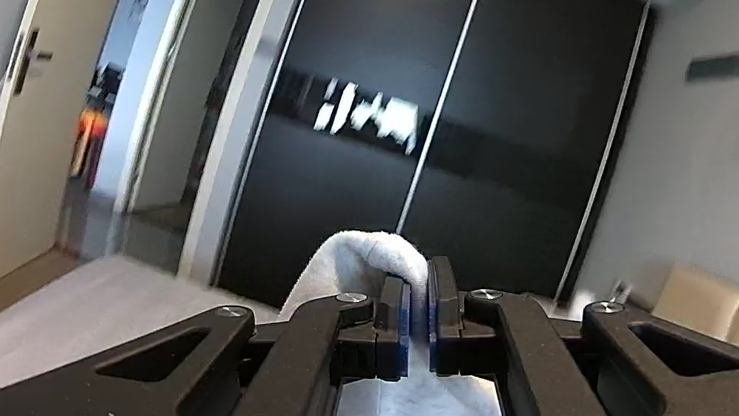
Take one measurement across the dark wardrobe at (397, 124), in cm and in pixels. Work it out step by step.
Real size ≈ 168.9 cm
Opposite edges: (272, 84), (603, 192)
Size in pixels = √((603 - 272)² + (192 - 84)²) = 348 px
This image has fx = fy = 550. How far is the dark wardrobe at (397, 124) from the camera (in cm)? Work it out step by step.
Depth = focal length × real size / size in pixels = 550 × 168.9 / 348 = 266.9 cm
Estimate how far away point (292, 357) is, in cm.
7.9
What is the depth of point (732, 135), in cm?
186.5
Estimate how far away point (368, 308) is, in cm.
10.7
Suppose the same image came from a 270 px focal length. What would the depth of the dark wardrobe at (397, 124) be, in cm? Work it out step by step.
Depth = focal length × real size / size in pixels = 270 × 168.9 / 348 = 131.0 cm
